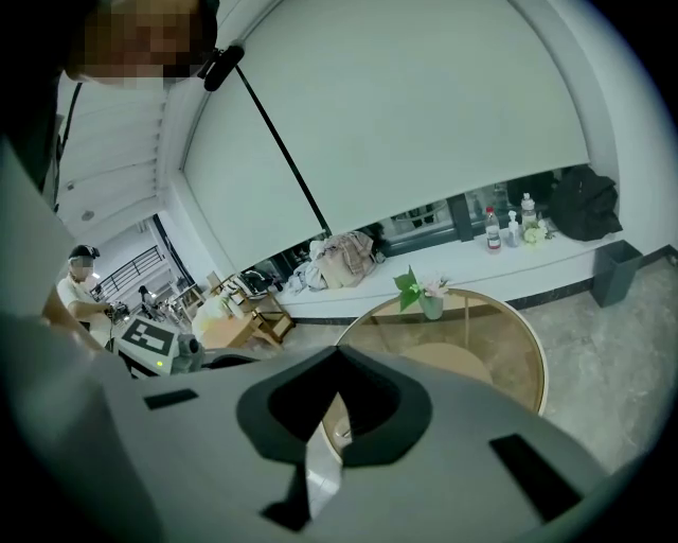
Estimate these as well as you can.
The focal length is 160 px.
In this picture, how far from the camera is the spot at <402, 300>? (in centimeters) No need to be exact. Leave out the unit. 45
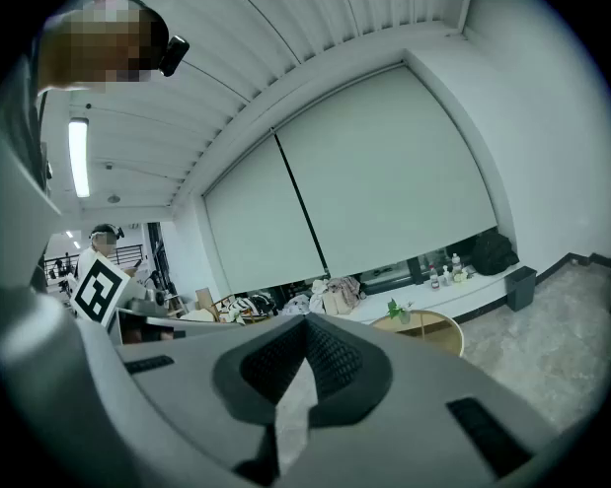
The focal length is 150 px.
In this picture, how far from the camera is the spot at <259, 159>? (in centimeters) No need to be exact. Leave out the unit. 172
